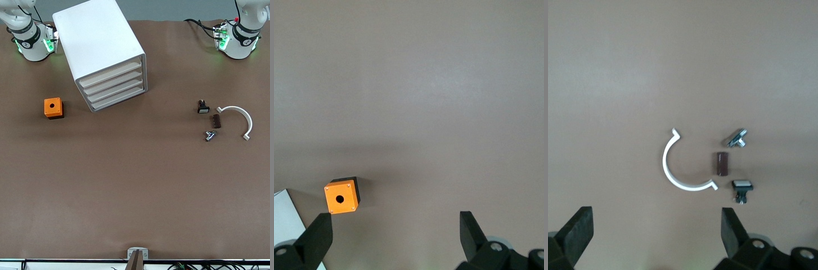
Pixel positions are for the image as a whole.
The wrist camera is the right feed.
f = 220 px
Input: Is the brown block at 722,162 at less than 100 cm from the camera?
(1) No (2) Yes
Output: 2
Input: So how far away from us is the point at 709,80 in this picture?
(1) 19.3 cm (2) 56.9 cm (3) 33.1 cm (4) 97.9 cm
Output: 2
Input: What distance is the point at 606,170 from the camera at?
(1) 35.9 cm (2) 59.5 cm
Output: 2
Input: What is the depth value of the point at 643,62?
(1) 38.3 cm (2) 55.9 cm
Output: 2
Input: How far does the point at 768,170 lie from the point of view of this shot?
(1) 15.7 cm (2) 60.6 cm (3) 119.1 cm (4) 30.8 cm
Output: 2
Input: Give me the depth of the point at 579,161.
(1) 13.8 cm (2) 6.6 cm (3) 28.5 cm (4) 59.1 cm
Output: 4
